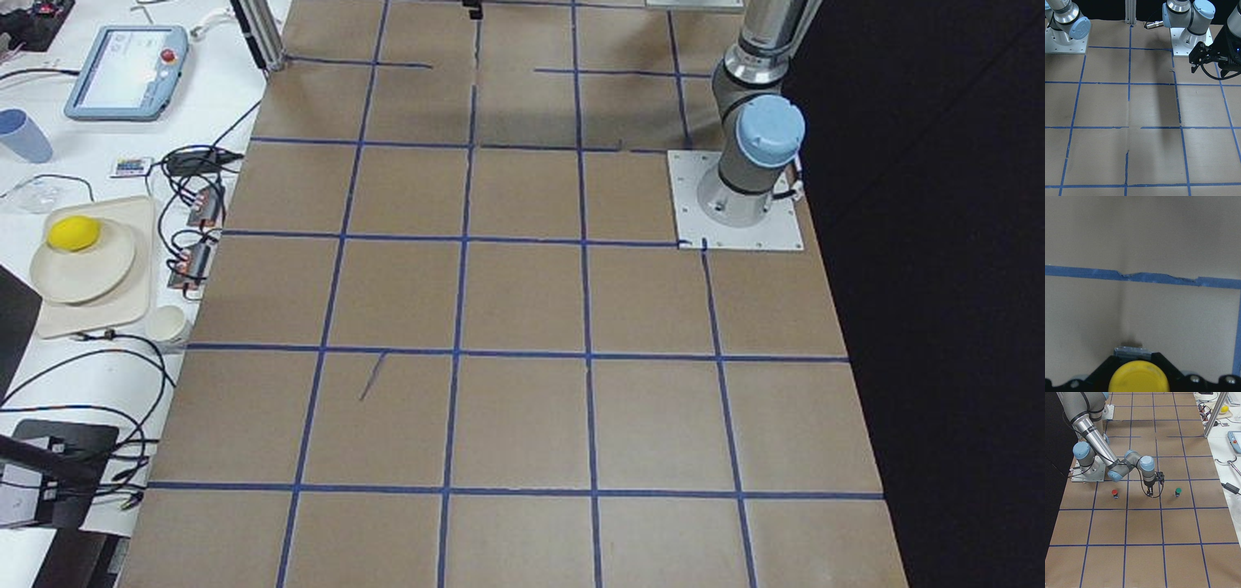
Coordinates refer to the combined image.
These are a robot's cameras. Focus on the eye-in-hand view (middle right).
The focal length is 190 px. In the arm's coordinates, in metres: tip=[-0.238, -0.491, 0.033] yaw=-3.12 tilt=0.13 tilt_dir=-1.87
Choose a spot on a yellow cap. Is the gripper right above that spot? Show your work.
Yellow cap: pixel (1139, 378)
Where the gripper would land: (1134, 362)
Gap right in the image ≈ -0.001 m
Gap up in the image ≈ 0.004 m
Image right, in the arm's axes = (cos(yaw), sin(yaw)) = (cos(-3.12), sin(-3.12)) = (-1.000, -0.022)
Image up, in the arm's axes = (-sin(yaw), cos(yaw)) = (0.022, -1.000)
Move = gap right · image right + gap up · image up = -0.001 · (-1.000, -0.022) + 0.004 · (0.022, -1.000) = (0.001, -0.004) m
Goal = tip + move = (-0.238, -0.491) + (0.001, -0.004) = (-0.237, -0.495) m
Distance to move = √(0.001² + (-0.004)²) = 0.004 m
Lined up (within 0.02 m)? 0.004 < 0.02, so yes
